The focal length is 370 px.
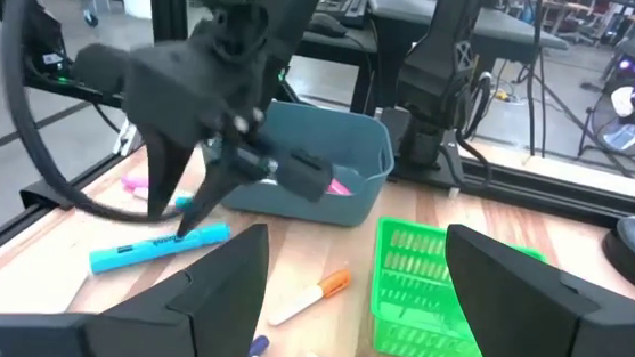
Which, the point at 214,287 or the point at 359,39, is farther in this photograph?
the point at 359,39

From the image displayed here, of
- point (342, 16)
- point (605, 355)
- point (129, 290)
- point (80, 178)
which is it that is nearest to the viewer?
point (605, 355)

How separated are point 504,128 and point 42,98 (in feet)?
10.575

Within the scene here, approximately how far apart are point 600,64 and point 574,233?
4472 mm

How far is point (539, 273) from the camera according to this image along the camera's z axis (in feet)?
0.236

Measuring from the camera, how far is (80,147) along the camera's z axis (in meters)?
1.889

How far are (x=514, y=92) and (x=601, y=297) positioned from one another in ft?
13.366

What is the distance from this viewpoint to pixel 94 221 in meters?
0.361

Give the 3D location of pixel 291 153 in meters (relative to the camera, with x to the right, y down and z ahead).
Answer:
(-0.016, -0.016, 0.228)

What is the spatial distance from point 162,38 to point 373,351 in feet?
1.463

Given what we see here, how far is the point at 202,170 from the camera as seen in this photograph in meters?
0.458

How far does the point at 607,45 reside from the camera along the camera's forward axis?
3.824 m

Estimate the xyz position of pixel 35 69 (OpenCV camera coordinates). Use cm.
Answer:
(-42.5, -16.5, 55.3)

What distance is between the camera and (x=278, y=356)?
275mm

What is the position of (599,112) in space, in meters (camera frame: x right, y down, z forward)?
(2.107, -0.495, 2.693)

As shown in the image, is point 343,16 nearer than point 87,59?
No

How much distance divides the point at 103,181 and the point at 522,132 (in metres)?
3.058

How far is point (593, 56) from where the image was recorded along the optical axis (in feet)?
12.531

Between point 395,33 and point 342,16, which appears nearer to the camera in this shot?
point 395,33

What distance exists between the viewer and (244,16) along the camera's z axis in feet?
0.725

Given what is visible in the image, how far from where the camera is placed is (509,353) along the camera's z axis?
0.076m

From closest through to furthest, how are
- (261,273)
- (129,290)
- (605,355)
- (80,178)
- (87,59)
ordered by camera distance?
(605,355) → (261,273) → (87,59) → (129,290) → (80,178)

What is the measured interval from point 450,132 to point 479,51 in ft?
1.392
